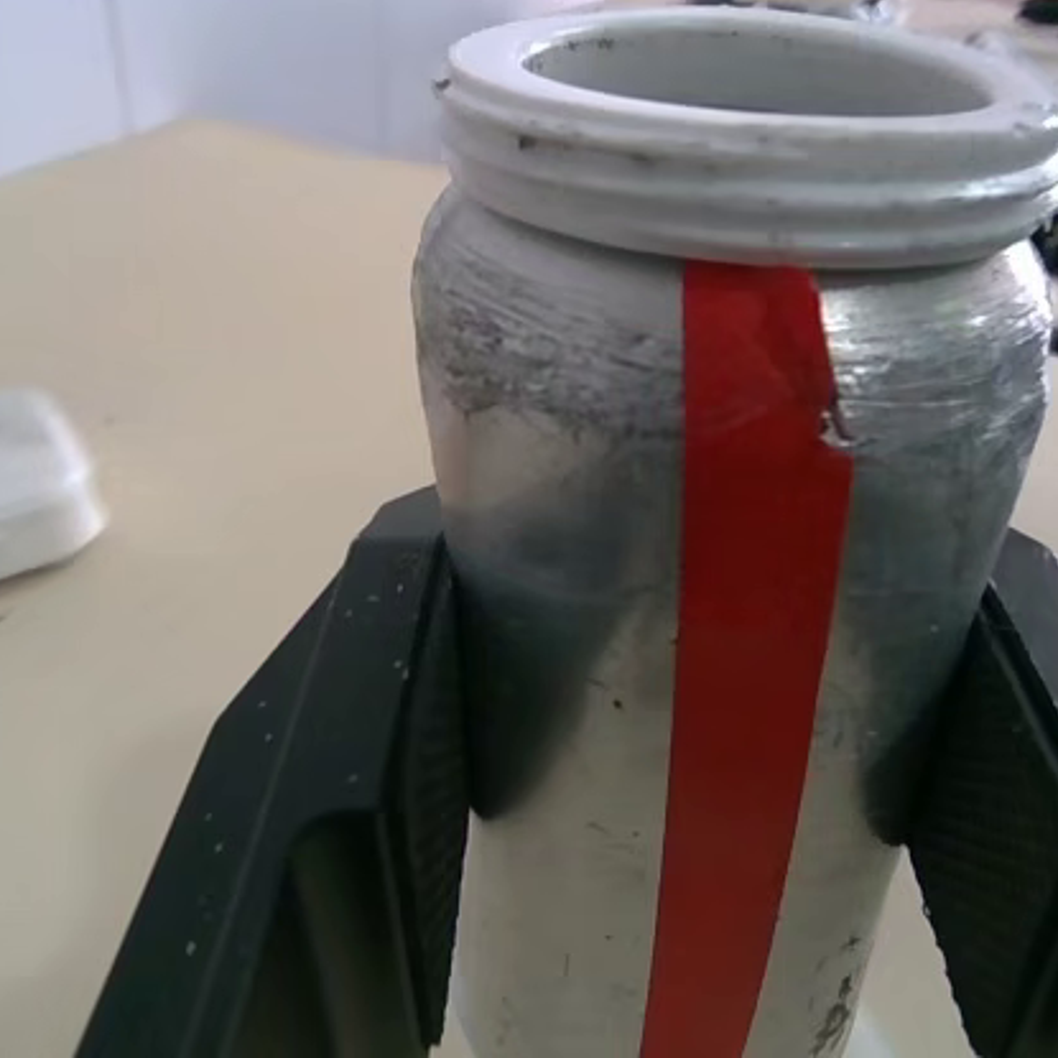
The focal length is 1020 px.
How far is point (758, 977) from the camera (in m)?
0.081
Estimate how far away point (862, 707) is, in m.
0.068
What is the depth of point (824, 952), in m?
0.083
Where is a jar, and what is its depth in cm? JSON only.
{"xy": [732, 600], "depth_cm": 6.2}
